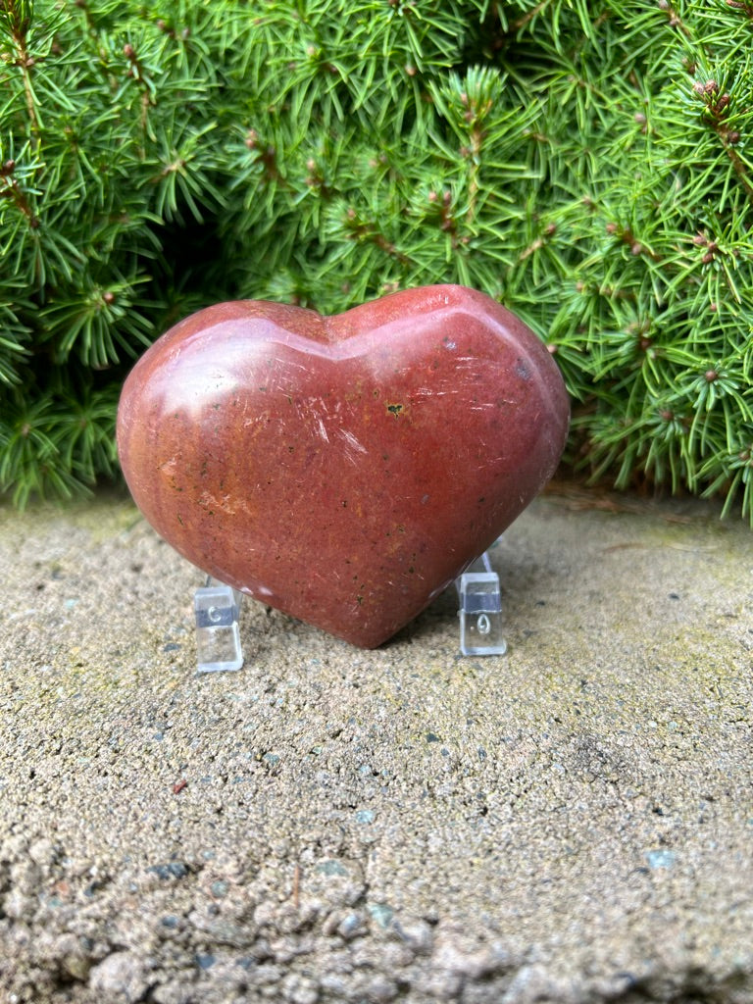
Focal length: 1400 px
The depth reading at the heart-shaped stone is 226 millimeters.
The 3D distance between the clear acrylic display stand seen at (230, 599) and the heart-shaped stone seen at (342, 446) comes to 37 millimeters.
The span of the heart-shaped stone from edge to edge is 72 millimeters.
